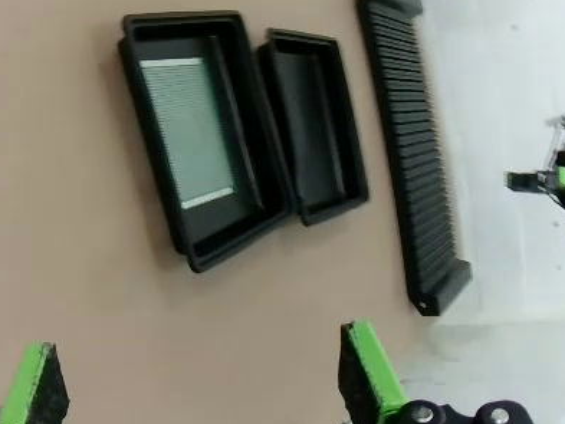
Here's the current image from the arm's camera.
farther object (point column 91, row 308 | point column 253, row 288) - Point column 253, row 288
point column 436, row 279 camera distance - 75.0 centimeters
measured distance point column 253, row 288 to point column 317, row 138 - 18.6 centimeters
point column 317, row 138 distance from viewpoint - 55.2 centimeters
farther from viewpoint point column 413, row 315 vs point column 130, row 414 - Point column 413, row 315
point column 199, row 118 depth estimate - 41.5 centimeters
direct distance point column 413, row 315–point column 199, row 118 - 47.3 centimeters
